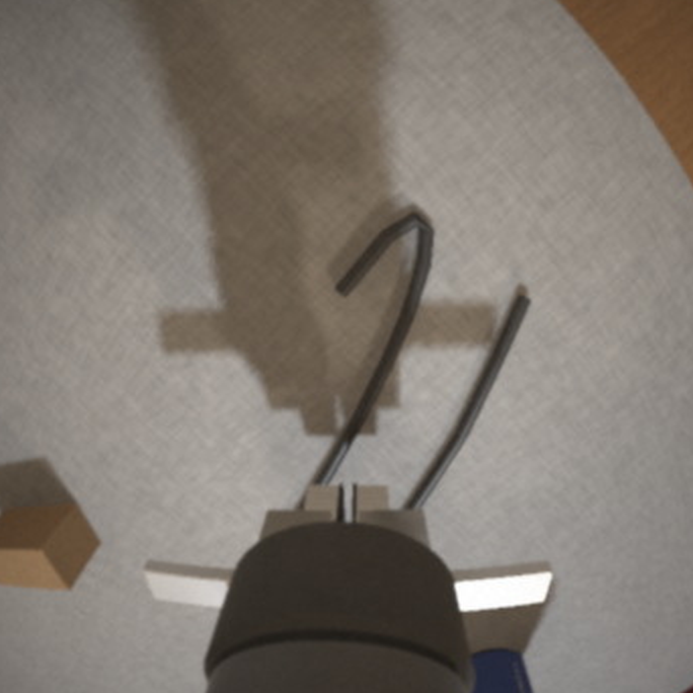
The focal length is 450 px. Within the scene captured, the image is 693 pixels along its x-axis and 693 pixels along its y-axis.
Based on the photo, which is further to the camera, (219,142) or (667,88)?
(667,88)

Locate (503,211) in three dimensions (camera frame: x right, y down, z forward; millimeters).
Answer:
(61, -53, 164)

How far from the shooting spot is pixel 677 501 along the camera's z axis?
0.672 ft

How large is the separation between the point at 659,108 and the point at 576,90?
1189 millimetres

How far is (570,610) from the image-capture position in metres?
0.233

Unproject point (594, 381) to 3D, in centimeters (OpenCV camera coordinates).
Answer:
(11.4, 1.6, 18.4)

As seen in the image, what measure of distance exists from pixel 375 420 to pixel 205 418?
7.7 centimetres

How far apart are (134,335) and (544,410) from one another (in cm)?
18.7

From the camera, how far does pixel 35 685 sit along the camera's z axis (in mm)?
316

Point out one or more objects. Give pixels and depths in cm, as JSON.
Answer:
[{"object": "box", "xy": [37, 546], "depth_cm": 17.9}]

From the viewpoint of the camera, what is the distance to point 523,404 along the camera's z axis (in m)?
0.188

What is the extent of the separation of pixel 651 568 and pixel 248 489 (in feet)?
0.854

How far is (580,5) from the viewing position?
82.1 centimetres

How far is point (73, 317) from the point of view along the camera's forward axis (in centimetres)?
18.3

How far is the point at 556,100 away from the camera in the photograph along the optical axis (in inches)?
5.83

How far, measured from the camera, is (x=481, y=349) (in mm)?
181
